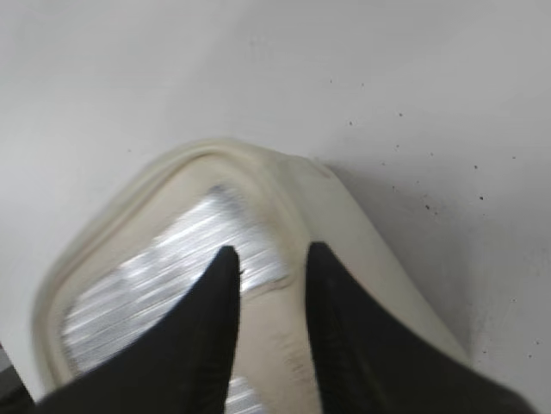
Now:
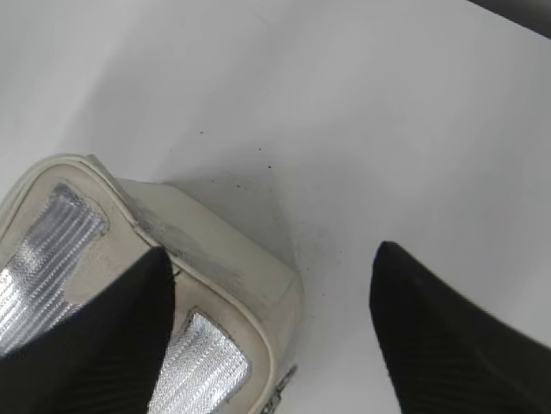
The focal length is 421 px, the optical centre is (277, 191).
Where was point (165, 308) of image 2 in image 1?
on the gripper
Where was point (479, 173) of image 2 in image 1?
out of view
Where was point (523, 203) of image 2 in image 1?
out of view
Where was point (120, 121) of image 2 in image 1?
[297, 55]
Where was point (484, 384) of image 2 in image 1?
on the gripper
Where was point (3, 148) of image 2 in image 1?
[137, 36]
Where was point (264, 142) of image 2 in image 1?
[493, 158]
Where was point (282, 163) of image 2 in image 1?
[509, 197]
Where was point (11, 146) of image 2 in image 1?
[149, 37]
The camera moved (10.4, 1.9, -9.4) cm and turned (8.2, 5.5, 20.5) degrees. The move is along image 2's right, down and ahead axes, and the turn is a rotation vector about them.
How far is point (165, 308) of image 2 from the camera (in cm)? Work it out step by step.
Same point in image 1: it moves with the camera, so can't triangulate
Depth by eye ≈ 11.2 cm
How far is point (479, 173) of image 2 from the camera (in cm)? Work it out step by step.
Same point in image 1: out of view, so can't triangulate
Depth by eye ≈ 31.8 cm
